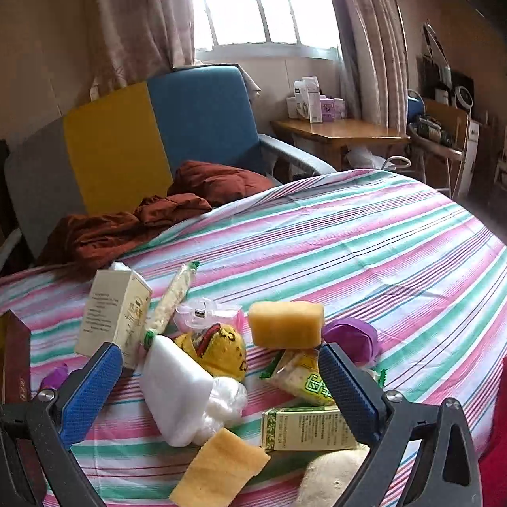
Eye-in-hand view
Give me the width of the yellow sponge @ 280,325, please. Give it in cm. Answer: 4.2 centimetres.
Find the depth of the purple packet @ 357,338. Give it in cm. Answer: 18.6 centimetres.
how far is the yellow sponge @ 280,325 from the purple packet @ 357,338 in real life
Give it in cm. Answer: 7.3 centimetres.
